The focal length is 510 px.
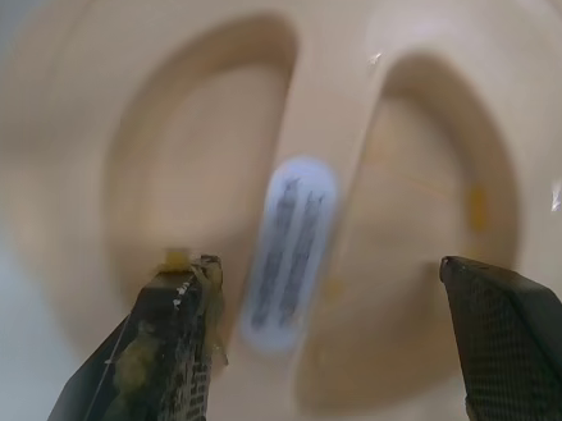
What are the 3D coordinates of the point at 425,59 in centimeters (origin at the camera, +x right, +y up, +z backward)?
(2.5, 2.7, -9.0)

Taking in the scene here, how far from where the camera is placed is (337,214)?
0.083 m

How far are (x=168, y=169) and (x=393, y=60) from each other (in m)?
0.050

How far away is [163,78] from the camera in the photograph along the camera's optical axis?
0.099 m

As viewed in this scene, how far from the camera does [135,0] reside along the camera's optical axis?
9.5 centimetres

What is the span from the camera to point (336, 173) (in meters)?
0.089

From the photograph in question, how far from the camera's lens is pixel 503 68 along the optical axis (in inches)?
3.59

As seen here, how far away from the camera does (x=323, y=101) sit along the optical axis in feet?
0.292

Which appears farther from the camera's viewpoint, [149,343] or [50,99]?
[50,99]

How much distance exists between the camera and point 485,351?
81mm

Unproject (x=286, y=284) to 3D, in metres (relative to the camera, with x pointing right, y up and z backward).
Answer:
(0.001, -0.013, -0.086)

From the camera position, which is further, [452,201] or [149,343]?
[452,201]

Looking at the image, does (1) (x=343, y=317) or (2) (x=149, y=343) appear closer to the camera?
(2) (x=149, y=343)

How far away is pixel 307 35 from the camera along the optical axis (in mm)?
89

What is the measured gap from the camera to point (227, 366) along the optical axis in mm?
97

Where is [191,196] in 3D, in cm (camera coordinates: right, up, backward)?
(-1.9, 0.3, -10.7)

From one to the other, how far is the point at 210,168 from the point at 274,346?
0.130ft

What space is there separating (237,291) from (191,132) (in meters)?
0.034

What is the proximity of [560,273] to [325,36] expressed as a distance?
0.211 ft
